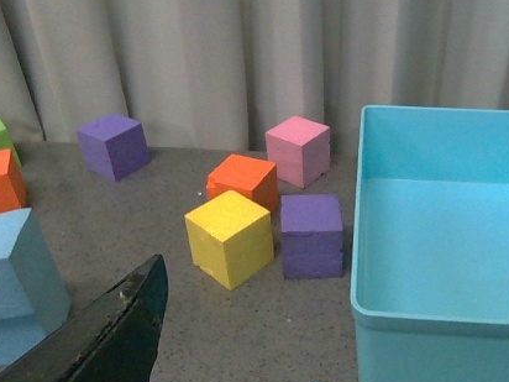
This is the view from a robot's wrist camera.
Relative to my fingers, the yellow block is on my left.
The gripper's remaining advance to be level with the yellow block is 28.0 cm.
